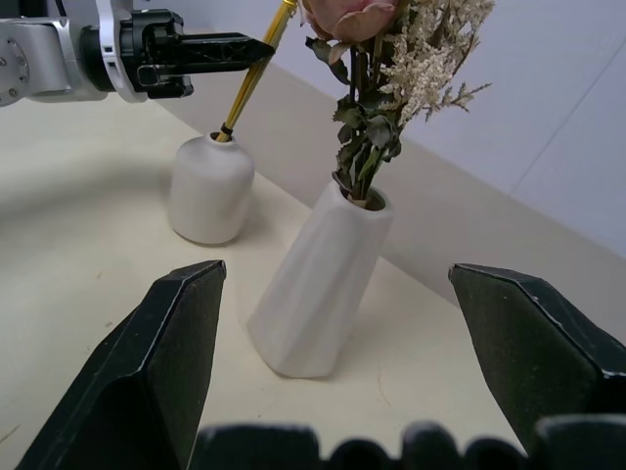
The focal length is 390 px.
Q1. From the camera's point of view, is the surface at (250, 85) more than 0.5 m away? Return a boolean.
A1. False

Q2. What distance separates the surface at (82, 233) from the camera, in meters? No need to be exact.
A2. ~0.34 m

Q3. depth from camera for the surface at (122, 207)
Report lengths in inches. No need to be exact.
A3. ~15 in

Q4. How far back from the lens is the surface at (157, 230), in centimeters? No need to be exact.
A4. ~37 cm

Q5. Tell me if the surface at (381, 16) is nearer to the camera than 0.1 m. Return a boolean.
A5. False

